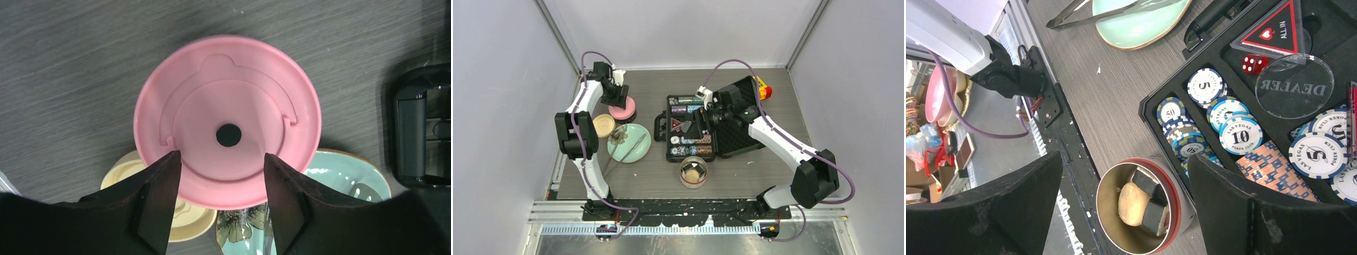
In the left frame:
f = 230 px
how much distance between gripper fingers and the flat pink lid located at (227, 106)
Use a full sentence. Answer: The separation between the fingertips and the flat pink lid located at (227, 106) measures 3.3 centimetres.
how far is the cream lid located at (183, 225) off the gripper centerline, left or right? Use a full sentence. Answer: Relative to the jaws, the side-to-side position of the cream lid located at (183, 225) is 4.4 centimetres left.
